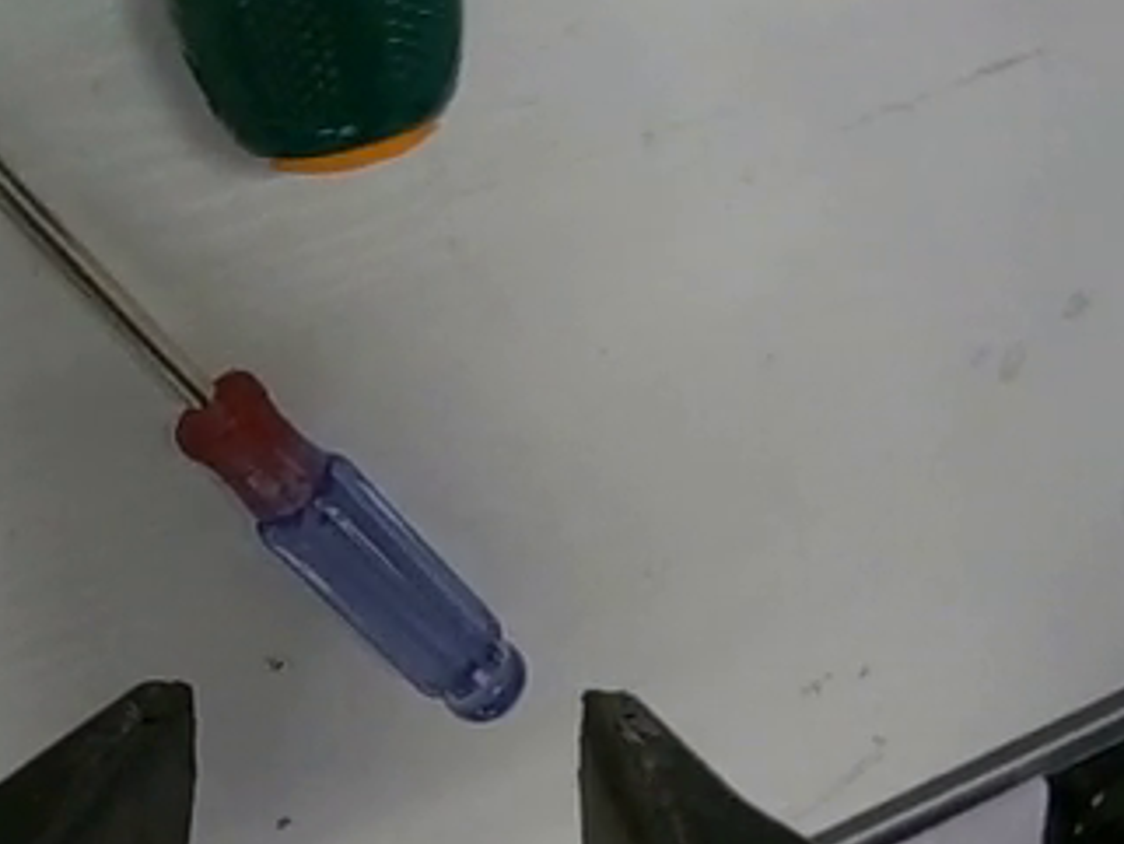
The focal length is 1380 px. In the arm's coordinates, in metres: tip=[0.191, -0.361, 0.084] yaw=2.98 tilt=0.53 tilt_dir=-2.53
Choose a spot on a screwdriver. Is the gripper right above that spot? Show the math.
Screwdriver: pixel (323, 516)
Where the gripper would land: (236, 486)
Gap right in the picture ≈ 0.012 m
Gap up in the picture ≈ -0.006 m
Picture right, in the arm's axes = (cos(yaw), sin(yaw)) = (cos(2.98), sin(2.98)) = (-0.987, 0.161)
Picture up, in the arm's axes = (-sin(yaw), cos(yaw)) = (-0.161, -0.987)
Move = gap right × picture right + gap up × picture up = 0.012 × (-0.987, 0.161) + (-0.006) × (-0.161, -0.987) = (-0.011, 0.008) m
New position = tip + move = (0.191, -0.361) + (-0.011, 0.008) = (0.180, -0.353) m
Distance to move = √((-0.011)² + 0.008²) = 0.014 m
Lined up (within 0.02 m)? 0.014 < 0.02, so yes
